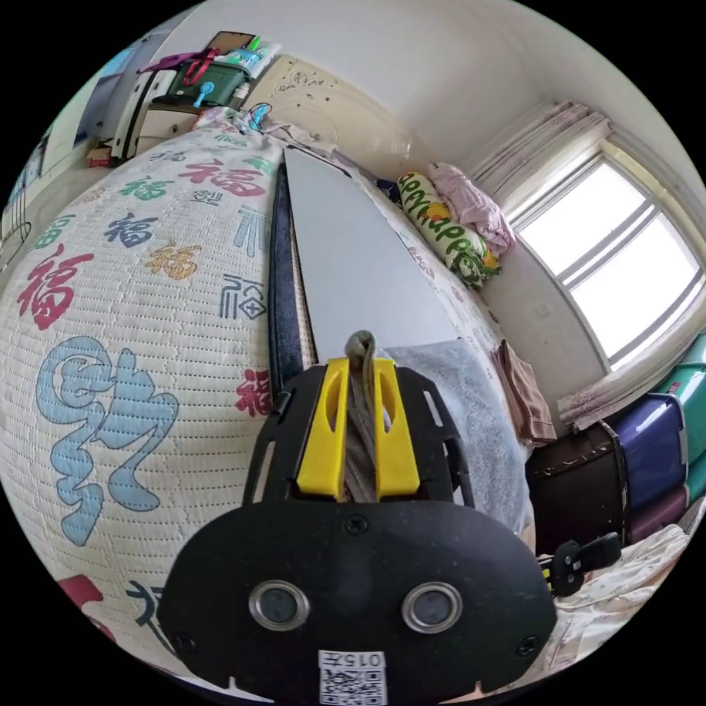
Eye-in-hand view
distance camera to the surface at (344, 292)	39 centimeters
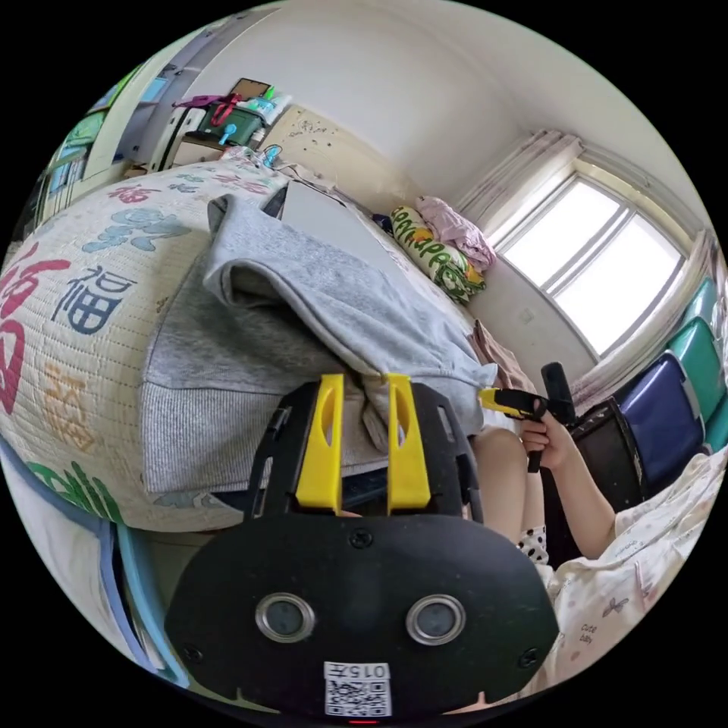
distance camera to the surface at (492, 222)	166 centimeters
